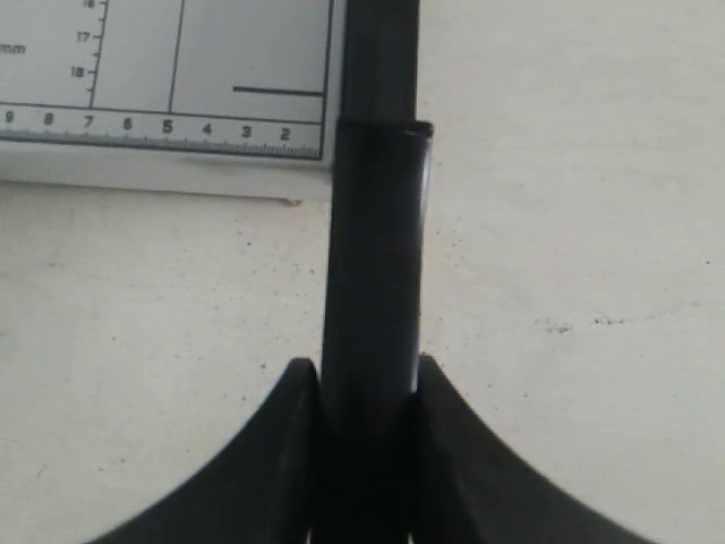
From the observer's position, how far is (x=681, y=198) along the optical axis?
0.592 ft

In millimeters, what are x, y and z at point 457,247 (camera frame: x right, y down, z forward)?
(31, 0, 178)

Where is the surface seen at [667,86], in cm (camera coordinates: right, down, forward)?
(10.2, -5.4, 18.7)

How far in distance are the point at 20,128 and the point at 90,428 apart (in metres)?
0.088

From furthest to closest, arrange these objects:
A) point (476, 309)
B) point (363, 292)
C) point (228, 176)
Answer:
point (476, 309), point (228, 176), point (363, 292)

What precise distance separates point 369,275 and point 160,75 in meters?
0.089

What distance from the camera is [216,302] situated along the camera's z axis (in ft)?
0.572

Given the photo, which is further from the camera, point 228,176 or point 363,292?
point 228,176

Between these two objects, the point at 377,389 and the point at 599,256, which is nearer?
the point at 377,389

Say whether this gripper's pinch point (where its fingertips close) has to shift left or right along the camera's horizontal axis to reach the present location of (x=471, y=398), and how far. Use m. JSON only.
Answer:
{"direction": "right", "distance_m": 0.034}

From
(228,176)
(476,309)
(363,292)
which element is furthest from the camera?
(476,309)

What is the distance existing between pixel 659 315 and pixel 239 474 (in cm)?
14.8

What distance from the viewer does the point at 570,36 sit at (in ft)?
0.623

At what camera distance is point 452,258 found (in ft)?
0.581

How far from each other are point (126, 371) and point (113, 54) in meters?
0.091

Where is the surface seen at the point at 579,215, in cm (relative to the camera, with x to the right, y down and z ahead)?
(7.0, -1.0, 18.0)

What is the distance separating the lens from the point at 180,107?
14.5cm

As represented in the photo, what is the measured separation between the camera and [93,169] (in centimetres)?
15.5

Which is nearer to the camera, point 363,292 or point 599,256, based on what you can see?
point 363,292

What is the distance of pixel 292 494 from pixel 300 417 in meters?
0.019

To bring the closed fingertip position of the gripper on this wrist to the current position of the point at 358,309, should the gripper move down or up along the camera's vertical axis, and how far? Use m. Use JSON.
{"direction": "up", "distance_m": 0.021}

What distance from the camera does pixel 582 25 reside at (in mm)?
190

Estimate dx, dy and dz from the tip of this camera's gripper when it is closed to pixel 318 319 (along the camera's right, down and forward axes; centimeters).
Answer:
(-1.3, -1.0, 5.4)

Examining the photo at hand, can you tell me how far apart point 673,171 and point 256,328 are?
0.142m

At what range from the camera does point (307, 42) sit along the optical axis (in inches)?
5.84

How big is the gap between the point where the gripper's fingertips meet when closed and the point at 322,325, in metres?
0.055

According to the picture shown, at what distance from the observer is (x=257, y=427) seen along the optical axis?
83mm
